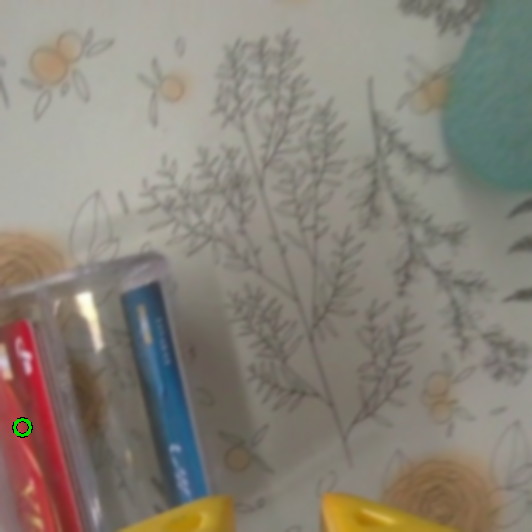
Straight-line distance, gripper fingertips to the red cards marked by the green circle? approximately 97 mm
